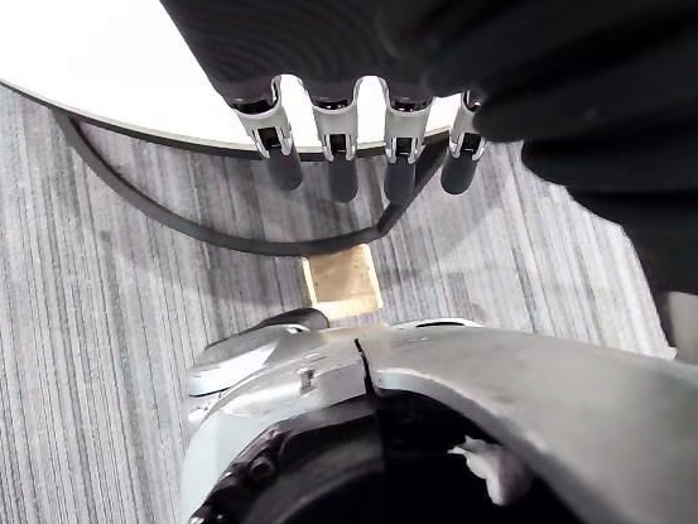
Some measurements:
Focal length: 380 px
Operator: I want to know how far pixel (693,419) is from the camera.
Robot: about 5.6 cm
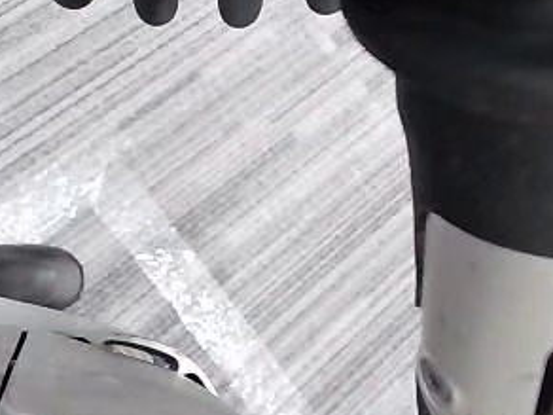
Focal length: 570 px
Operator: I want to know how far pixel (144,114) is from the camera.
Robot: about 60.1 cm
